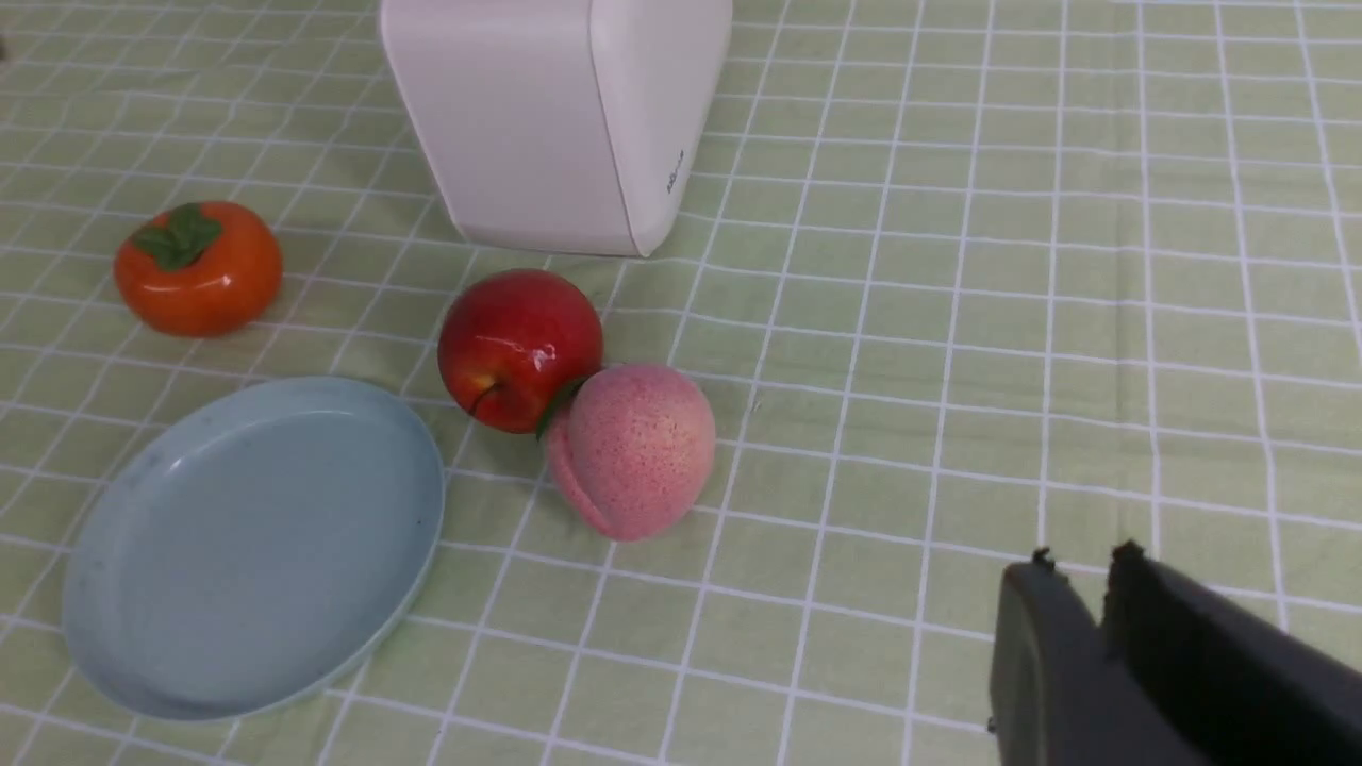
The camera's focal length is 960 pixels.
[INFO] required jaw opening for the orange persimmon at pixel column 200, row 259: 8.7 cm
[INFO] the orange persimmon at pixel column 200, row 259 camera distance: 54.0 cm
